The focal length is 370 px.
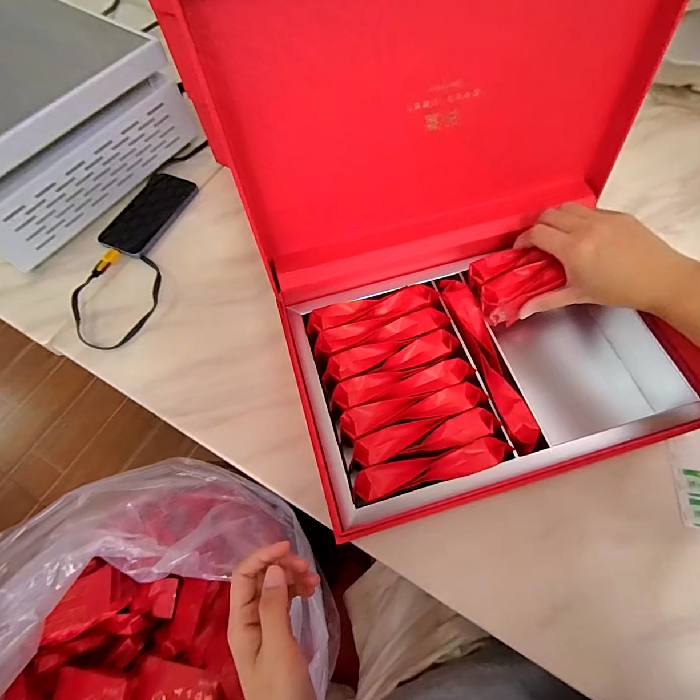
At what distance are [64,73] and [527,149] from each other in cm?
62.3

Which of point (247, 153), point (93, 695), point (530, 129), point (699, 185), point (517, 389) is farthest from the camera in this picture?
point (699, 185)

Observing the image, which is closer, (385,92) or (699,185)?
(385,92)

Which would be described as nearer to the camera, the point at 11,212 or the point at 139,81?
the point at 11,212

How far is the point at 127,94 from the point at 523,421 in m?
0.609

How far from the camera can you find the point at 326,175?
0.372m

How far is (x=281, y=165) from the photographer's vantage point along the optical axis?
33.7cm

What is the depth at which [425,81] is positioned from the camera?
355 millimetres

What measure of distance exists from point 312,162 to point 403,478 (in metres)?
0.296

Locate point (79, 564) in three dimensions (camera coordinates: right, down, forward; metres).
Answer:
(-0.239, 0.191, 0.318)

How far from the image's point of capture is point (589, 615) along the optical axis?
315 mm

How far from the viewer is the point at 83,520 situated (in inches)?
13.70

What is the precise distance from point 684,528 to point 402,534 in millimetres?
255

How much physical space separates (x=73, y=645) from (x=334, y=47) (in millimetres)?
739

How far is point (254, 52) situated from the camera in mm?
276

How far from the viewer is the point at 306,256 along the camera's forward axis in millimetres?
388

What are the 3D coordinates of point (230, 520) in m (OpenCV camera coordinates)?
(-0.128, 0.184, 0.391)

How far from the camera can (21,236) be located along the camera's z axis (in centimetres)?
46.4

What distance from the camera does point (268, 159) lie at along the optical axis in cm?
32.7

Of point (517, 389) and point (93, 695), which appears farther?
point (93, 695)

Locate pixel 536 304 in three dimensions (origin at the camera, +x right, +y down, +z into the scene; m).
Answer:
(0.188, -0.045, 0.379)

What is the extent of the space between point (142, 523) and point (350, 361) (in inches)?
10.70

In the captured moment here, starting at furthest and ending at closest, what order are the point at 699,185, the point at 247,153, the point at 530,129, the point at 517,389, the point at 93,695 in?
the point at 699,185 → the point at 93,695 → the point at 530,129 → the point at 517,389 → the point at 247,153
